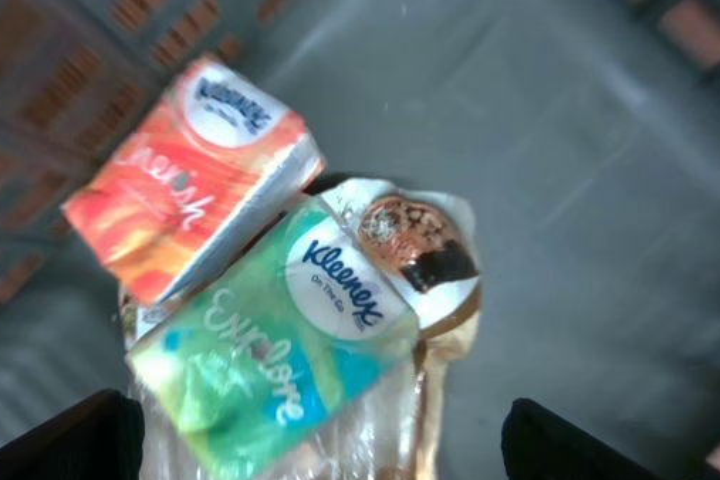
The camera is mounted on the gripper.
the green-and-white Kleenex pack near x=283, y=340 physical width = 5 centimeters
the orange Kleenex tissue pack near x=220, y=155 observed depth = 15 centimeters
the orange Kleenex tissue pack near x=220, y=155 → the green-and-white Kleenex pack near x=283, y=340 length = 6 centimeters
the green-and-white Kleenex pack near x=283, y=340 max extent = 7 centimeters
